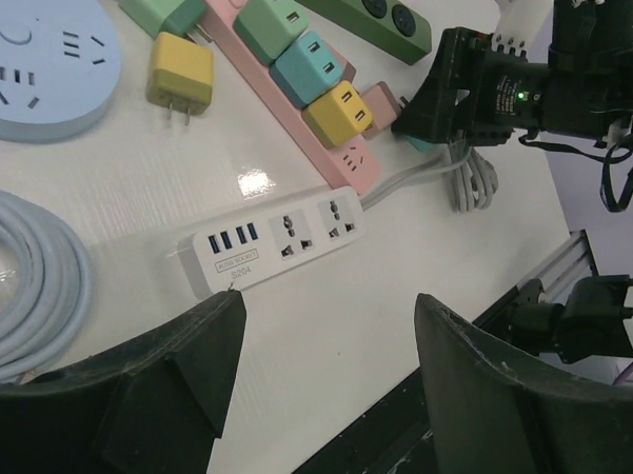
Where the pink power strip is the reference, is the yellow plug at pixel x=181, y=64 right or left of it in the photo?
A. right
B. left
-> B
quick one: in the image, would the yellow plug at pixel x=181, y=64 go down or up to get to the pink power strip?
A. up
B. down
-> B
In image terms, is the needed movement of the green plug at pixel x=174, y=15 to the left or to the right to align it with the gripper?
A. right
B. left
-> A
To be placed on the pink power strip, does the green plug at pixel x=174, y=15 have to go down or up in the frame?
A. up
B. down
-> B
